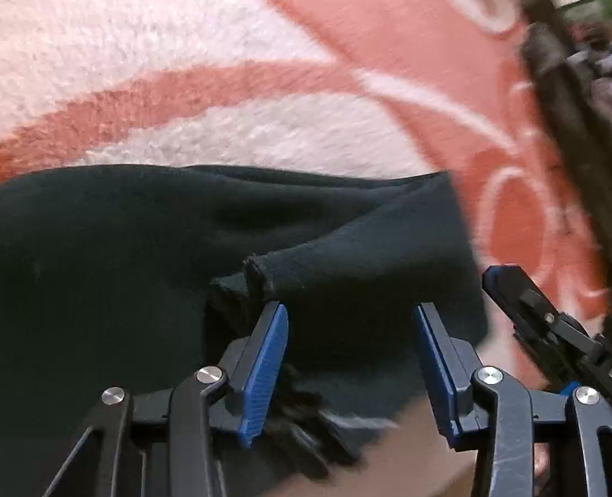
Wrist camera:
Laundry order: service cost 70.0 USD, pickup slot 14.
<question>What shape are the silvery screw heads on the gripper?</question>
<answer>Round</answer>
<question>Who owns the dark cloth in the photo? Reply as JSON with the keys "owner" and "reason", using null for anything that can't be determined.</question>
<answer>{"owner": null, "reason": "The photo does not show who owns the cloth."}</answer>
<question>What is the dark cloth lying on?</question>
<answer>The dark cloth is lying on a patterned red and cream fabric.</answer>
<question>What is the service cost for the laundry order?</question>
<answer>70.0 USD</answer>
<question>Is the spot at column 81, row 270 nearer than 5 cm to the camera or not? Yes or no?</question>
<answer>No</answer>
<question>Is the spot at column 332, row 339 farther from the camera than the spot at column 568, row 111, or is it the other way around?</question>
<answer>The spot at column 568, row 111</answer>
